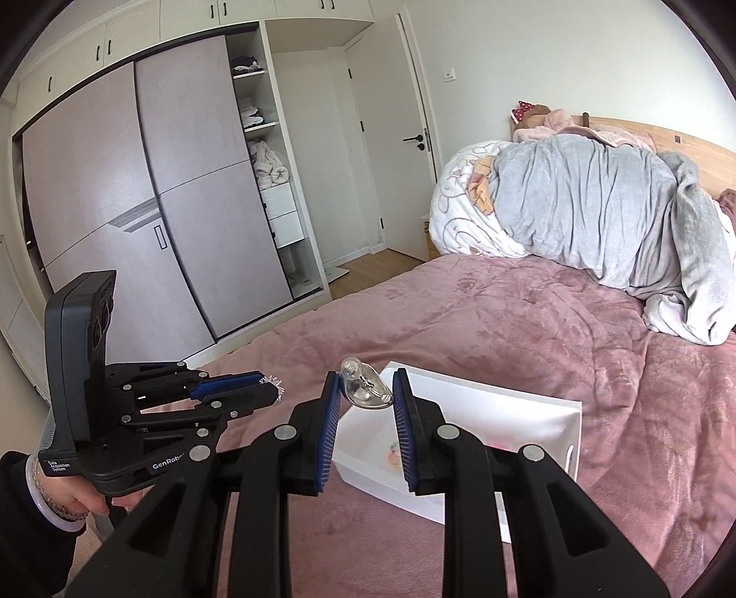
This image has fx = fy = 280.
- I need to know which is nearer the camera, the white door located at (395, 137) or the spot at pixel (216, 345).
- the spot at pixel (216, 345)
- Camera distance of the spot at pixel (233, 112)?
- approx. 1.24 m
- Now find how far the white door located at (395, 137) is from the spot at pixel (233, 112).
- approx. 1.20 m
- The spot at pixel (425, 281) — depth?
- approx. 0.76 m
